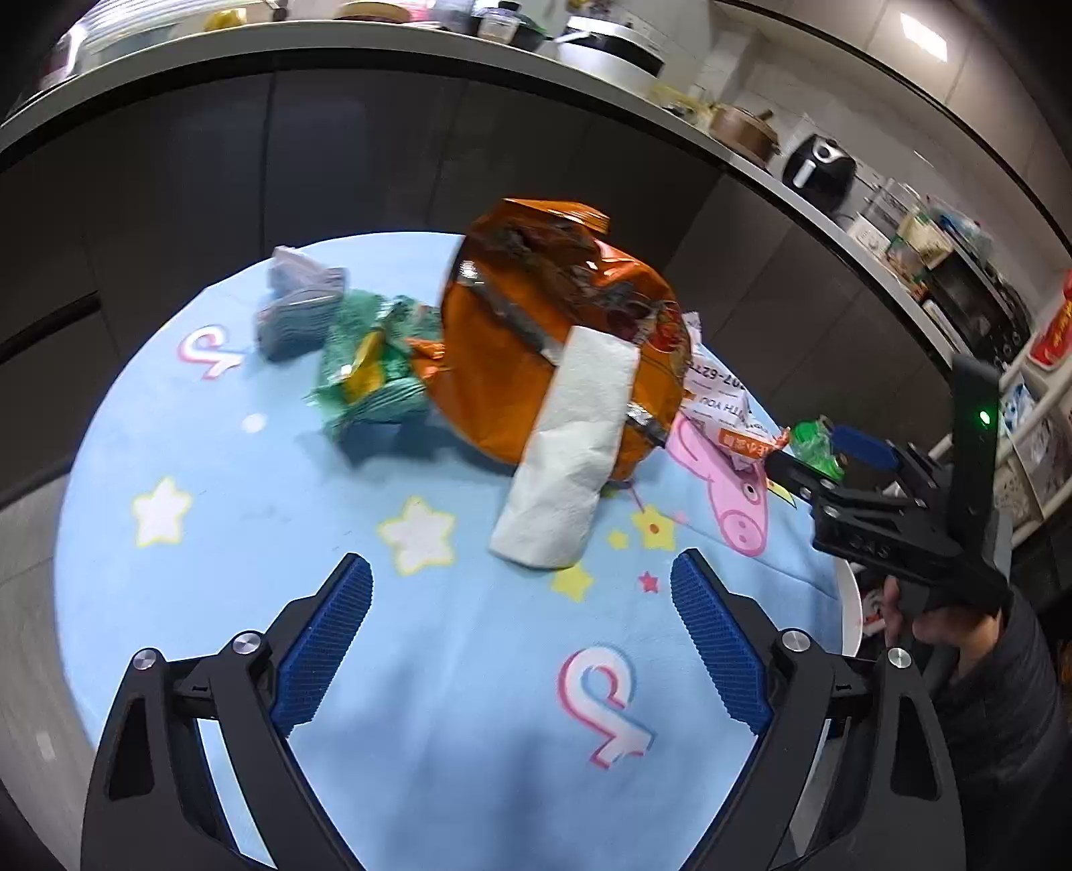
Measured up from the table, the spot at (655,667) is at 0 millimeters.
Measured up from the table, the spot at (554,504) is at 27 millimeters.
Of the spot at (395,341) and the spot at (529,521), the spot at (395,341) is higher.
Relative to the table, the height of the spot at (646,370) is 63 millimeters.
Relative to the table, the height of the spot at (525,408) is 35 millimeters.
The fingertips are 62 millimeters off the table.
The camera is 181 millimeters above the table.
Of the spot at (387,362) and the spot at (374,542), the spot at (387,362) is higher.
